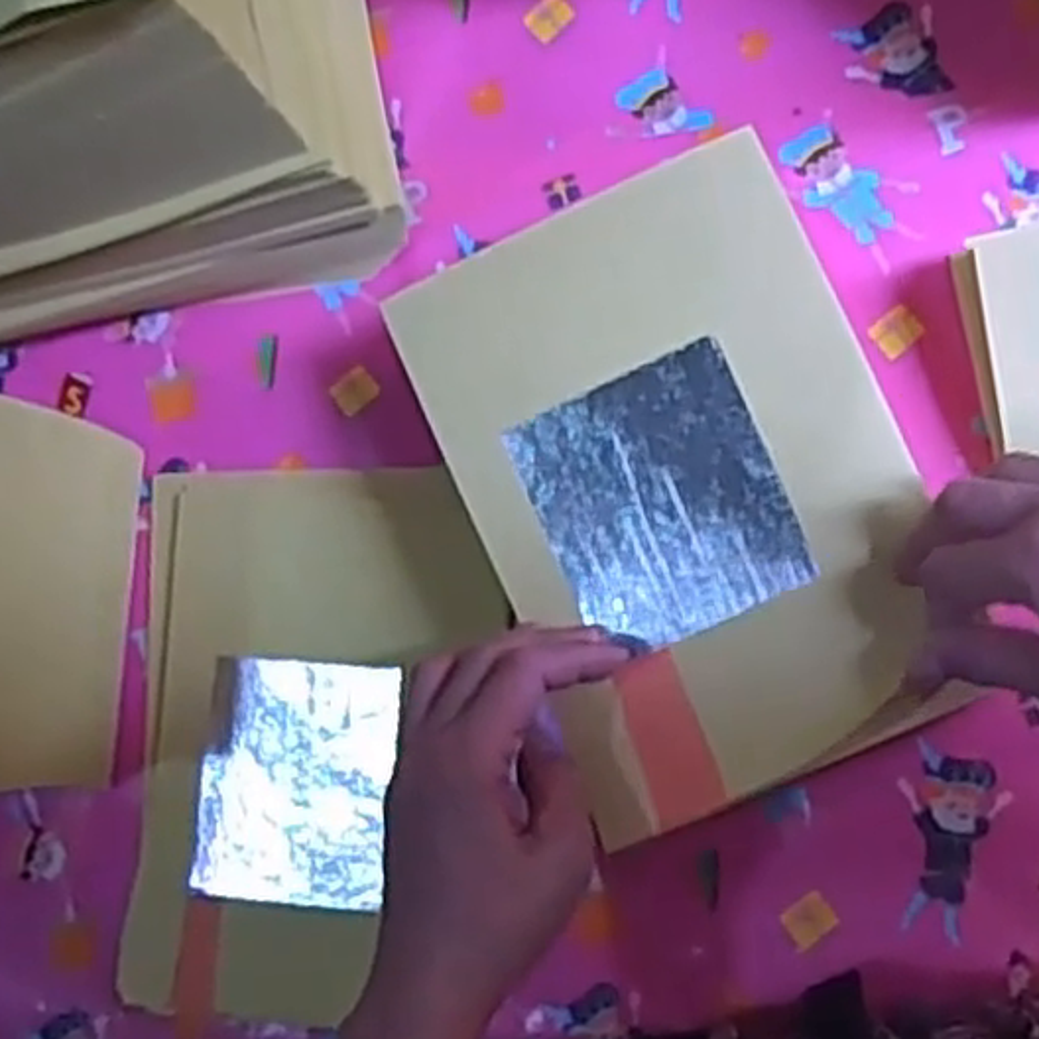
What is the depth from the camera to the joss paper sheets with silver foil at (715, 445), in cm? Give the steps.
Opposite edges: (579, 202), (816, 768)
Actual size parallel to the image plane ≈ 22.9 cm
Apparent size = √((816 − 579)² + (768 − 202)²) = 614 px
Focal length ≈ 1310 px
Depth = focal length × actual size ÷ apparent size = 1310 × 22.9 ÷ 614 = 48.9 cm
